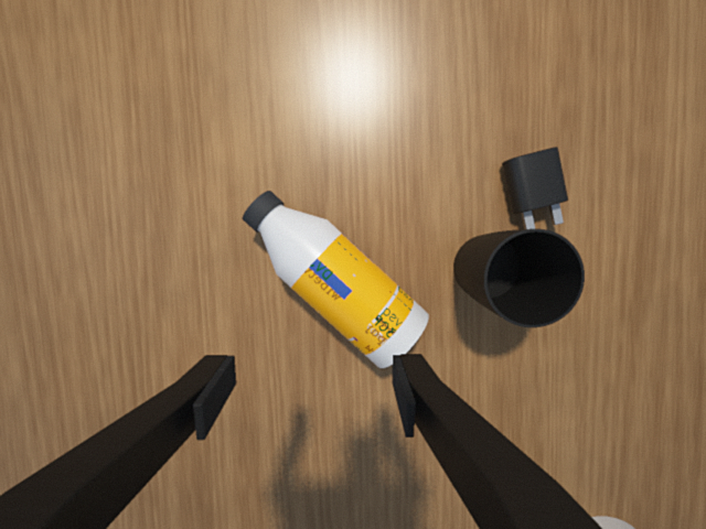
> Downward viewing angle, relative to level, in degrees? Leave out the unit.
85
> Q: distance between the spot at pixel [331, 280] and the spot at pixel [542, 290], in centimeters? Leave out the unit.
14.8
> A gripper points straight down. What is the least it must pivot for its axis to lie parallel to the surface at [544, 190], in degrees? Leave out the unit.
90
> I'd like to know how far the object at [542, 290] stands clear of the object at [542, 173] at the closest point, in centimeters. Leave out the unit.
1.2
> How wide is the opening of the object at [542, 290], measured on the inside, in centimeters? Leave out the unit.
5.6
